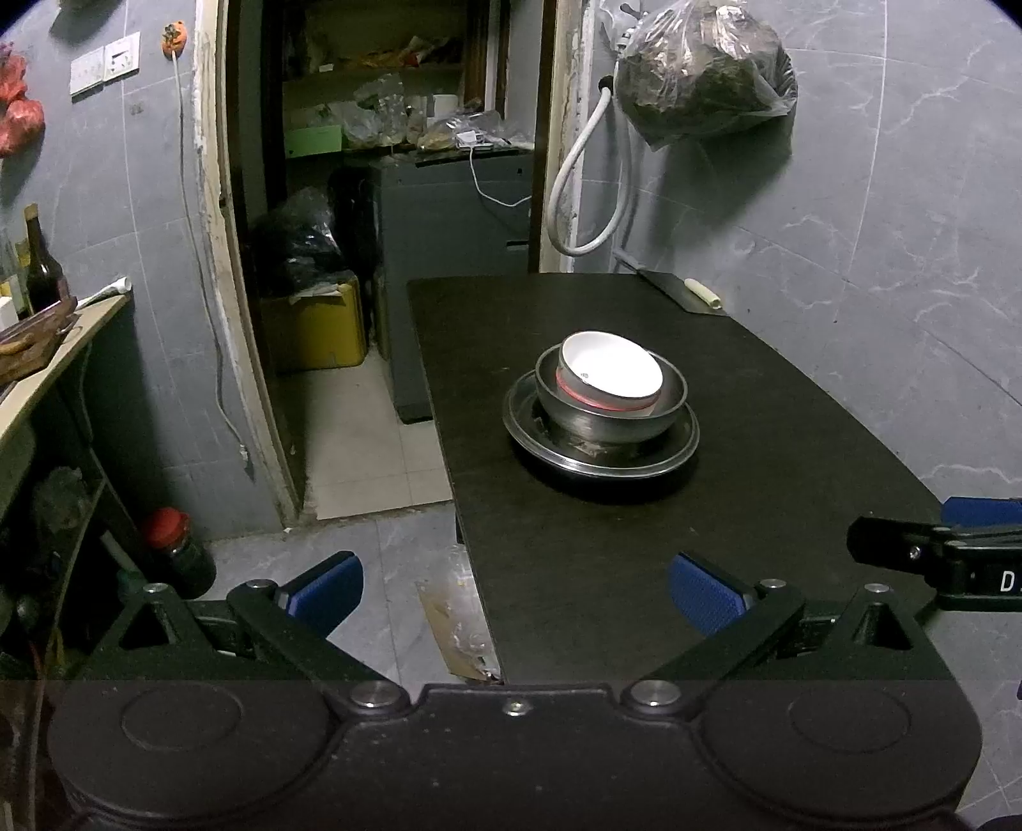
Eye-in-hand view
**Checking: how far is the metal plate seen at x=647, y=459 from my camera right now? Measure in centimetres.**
36.2 cm

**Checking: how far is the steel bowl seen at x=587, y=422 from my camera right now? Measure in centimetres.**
35.6 cm

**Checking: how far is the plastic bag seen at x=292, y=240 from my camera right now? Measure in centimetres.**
155.3 cm

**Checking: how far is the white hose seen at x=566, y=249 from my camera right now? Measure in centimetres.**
90.4 cm

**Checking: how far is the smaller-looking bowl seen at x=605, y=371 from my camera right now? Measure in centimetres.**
37.8 cm

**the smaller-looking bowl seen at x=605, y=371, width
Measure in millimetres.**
86 mm

